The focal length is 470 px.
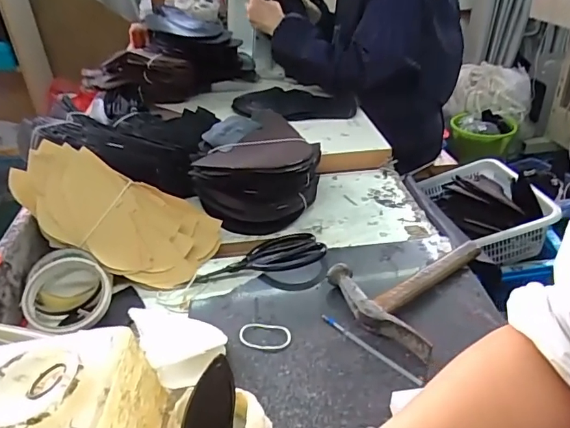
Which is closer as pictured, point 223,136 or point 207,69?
point 223,136

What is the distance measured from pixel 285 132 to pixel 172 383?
43.8 centimetres

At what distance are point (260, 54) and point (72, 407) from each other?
3.303ft

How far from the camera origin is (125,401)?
13.18 inches

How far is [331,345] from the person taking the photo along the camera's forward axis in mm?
482

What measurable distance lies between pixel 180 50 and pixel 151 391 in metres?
0.83

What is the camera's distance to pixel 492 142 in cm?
185.5

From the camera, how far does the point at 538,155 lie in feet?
6.72

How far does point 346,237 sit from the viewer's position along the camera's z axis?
26.11 inches

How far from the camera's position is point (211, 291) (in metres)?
0.59

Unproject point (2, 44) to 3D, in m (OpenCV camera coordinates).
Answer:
(-1.160, -0.697, 2.000)

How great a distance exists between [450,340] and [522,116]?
6.057 ft

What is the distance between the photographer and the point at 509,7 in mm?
2255

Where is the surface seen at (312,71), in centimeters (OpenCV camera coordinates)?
(6.2, -32.2, 105.0)

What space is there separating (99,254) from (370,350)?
347 millimetres

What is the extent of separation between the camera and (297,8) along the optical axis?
113.3 centimetres

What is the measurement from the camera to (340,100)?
3.426ft

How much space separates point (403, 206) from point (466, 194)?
16.28 inches

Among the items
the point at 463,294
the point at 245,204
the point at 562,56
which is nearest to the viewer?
the point at 463,294

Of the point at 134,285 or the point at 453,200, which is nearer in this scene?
the point at 134,285

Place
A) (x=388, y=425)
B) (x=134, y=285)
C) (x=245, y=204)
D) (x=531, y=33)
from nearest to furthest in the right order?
(x=388, y=425) < (x=134, y=285) < (x=245, y=204) < (x=531, y=33)

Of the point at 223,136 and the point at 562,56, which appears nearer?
the point at 223,136

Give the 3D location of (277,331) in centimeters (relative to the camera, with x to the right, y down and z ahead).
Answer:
(-0.8, 12.5, 50.0)
